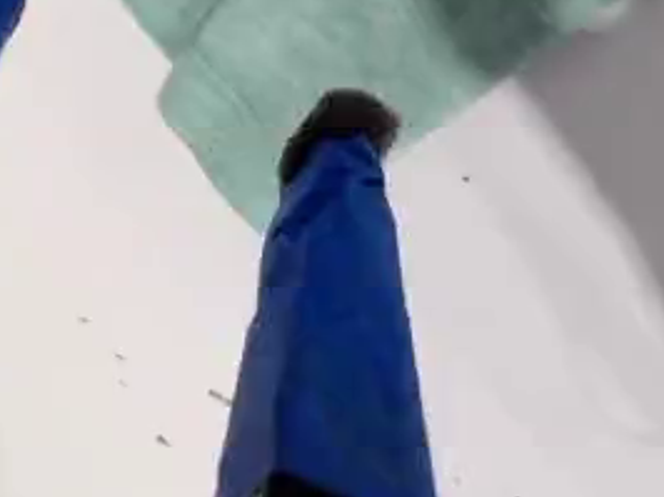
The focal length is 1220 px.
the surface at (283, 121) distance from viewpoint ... 10.3 in
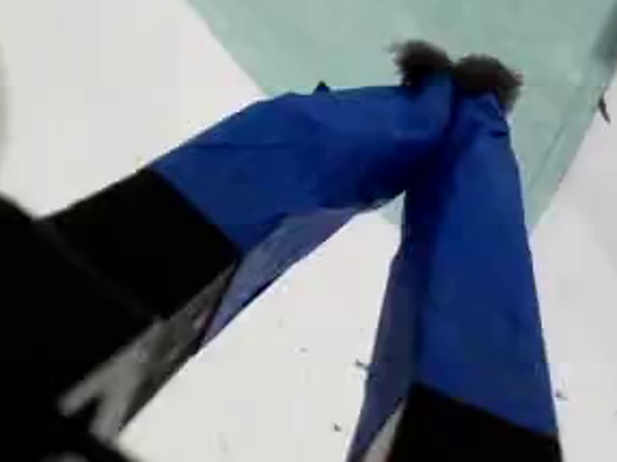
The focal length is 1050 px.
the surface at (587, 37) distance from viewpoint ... 9.5 in
